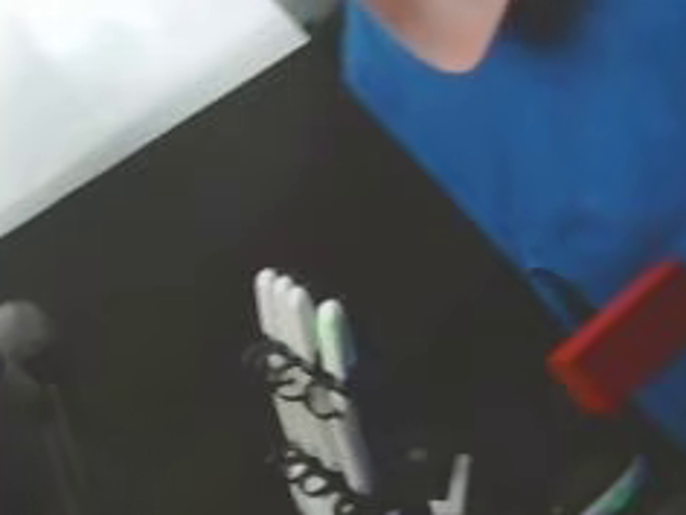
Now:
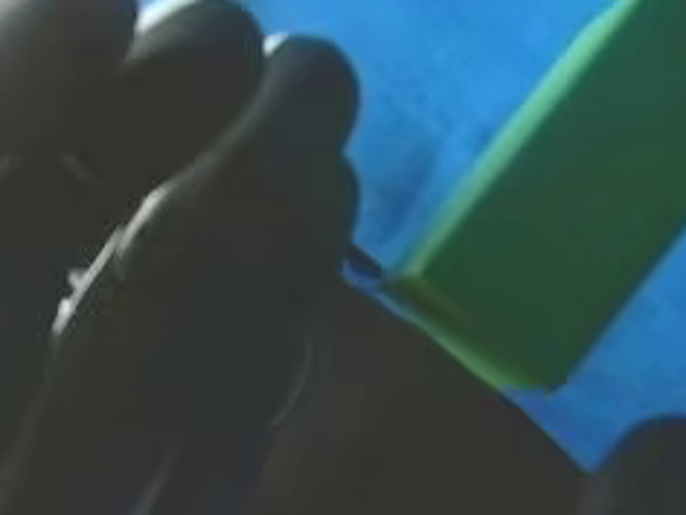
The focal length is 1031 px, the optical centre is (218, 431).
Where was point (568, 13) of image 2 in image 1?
out of view
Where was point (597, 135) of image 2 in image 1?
out of view
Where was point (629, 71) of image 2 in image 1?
out of view
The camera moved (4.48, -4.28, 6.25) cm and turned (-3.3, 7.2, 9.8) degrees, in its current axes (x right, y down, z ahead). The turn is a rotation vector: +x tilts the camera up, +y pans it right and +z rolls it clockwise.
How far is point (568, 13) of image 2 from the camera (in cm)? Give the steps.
In image 1: out of view, so can't triangulate
Depth by eye ≈ 17.1 cm
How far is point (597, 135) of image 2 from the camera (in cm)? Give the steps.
In image 1: out of view, so can't triangulate
Depth by eye ≈ 14.0 cm
